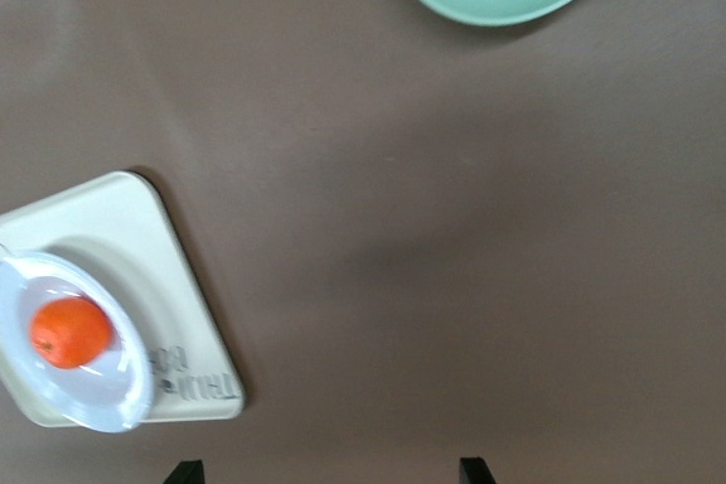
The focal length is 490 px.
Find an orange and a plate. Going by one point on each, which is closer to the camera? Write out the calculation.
Orange: pixel (69, 329), depth ≈ 48.5 cm
Plate: pixel (103, 395), depth ≈ 59.5 cm
Depths: 48.5 < 59.5
Closer: orange
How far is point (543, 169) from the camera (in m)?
0.317
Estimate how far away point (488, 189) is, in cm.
33.5
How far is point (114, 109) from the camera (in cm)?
41.9
